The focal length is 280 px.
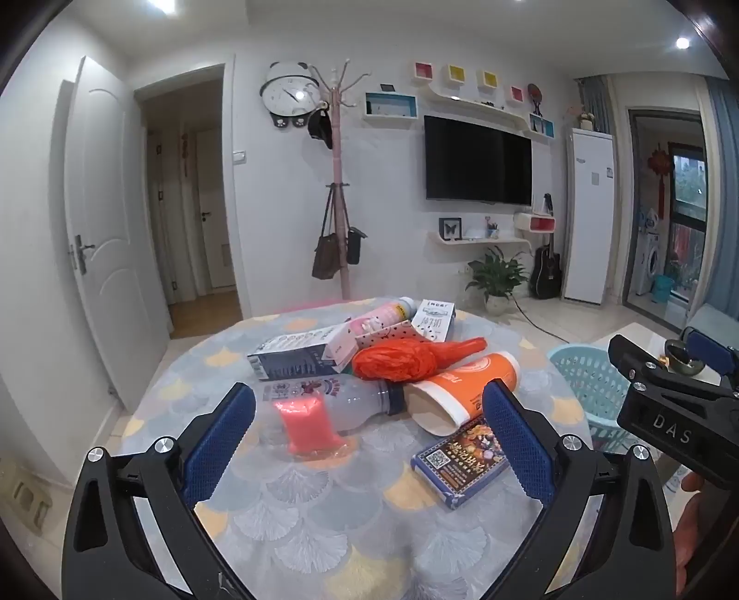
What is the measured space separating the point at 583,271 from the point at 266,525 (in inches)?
120.19

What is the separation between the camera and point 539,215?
2.168 m

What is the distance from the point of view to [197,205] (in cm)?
282.9

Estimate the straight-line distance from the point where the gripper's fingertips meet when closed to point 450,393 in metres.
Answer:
0.144

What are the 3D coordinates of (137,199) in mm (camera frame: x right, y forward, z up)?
(-1817, 1553, 831)

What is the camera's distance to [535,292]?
2.479 m

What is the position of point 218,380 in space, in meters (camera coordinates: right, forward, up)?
(-0.220, 0.362, -0.108)

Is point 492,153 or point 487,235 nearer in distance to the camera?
point 492,153

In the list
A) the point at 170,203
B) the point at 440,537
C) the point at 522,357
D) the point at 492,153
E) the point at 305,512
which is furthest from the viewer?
the point at 170,203

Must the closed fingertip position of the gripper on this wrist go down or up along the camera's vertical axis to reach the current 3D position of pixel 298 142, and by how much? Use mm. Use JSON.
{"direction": "up", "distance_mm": 1105}

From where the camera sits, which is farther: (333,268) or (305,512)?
(333,268)

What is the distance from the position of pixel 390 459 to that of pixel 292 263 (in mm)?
1785

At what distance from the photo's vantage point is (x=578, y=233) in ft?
7.007

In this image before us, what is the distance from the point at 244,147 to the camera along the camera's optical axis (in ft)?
5.002

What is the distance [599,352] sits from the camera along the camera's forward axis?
0.488 meters

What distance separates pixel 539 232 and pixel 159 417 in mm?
2750

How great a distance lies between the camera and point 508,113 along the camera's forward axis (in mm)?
1747

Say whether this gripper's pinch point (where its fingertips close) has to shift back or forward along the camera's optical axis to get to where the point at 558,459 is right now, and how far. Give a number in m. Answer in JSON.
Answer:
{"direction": "back", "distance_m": 0.073}

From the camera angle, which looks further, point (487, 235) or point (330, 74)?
point (487, 235)

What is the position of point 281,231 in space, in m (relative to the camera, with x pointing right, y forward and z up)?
(-0.593, 1.791, 0.495)

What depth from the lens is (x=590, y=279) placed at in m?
2.205

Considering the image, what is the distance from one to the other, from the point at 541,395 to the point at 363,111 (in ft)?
6.361

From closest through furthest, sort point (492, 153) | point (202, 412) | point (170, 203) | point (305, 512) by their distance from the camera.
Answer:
point (305, 512) < point (202, 412) < point (492, 153) < point (170, 203)

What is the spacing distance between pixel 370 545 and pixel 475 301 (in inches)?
94.56

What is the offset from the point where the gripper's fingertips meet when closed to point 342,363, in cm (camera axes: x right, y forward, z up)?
(-3.0, 17.8, -2.8)

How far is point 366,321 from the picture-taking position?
0.400 m

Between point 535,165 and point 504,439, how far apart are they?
112.90 inches
